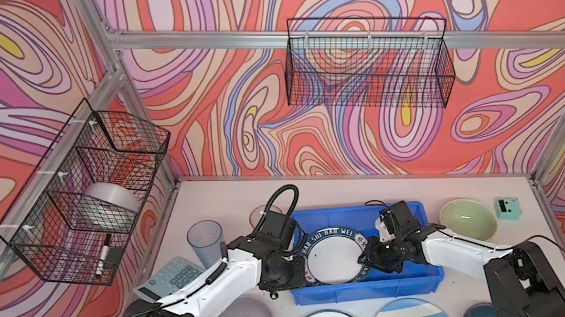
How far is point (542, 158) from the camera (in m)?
1.250
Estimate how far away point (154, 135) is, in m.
0.878
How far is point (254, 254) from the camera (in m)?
0.628
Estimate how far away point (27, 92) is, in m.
0.696
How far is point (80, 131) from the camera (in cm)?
78.7
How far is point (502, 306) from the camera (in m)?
0.568
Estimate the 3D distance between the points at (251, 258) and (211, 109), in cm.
64.3
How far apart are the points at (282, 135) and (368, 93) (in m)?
0.289
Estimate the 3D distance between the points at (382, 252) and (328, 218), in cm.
21.9
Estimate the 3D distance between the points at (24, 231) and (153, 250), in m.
0.474
